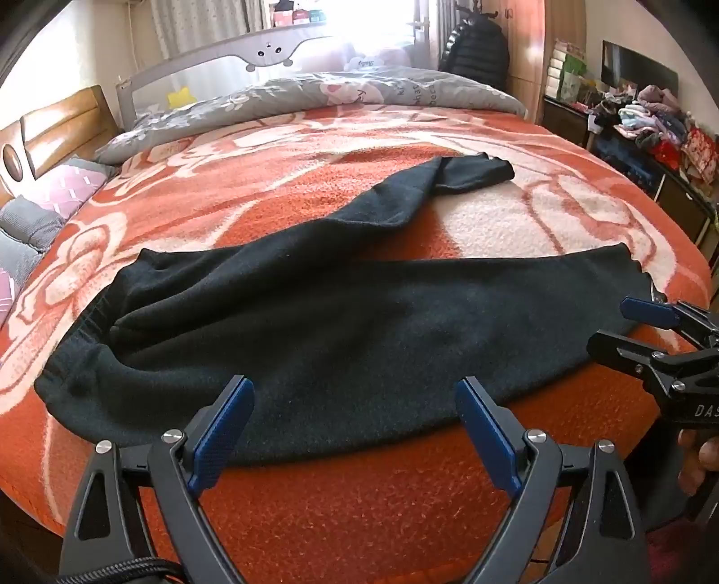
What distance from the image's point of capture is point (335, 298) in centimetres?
21.7

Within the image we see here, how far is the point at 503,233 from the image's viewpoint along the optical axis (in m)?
0.291

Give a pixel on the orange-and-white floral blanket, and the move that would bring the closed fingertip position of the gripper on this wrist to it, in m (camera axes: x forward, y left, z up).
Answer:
[360,508], offset (-0.008, -0.004, -0.078)

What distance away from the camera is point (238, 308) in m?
0.214

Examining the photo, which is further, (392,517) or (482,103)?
(482,103)

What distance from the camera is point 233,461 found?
0.451ft

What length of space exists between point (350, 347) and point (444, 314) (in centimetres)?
7.5

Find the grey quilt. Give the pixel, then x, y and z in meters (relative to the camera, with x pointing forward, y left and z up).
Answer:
(315,97), at (0.798, 0.137, 0.745)

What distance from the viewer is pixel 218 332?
0.652 ft

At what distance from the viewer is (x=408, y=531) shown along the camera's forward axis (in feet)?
0.365

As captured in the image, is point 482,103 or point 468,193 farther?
point 482,103

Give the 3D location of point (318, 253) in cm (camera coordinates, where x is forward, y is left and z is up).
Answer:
(22.9, 2.9, 4.2)

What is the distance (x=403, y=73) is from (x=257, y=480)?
1467 mm

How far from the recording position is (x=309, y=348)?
18.9 centimetres

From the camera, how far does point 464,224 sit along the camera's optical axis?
29.8 centimetres

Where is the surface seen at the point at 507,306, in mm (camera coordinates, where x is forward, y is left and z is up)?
(202, -126, -3)

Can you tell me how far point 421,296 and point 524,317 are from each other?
0.289 feet

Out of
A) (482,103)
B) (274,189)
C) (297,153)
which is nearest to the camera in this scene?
(274,189)

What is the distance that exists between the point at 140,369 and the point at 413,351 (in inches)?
8.68
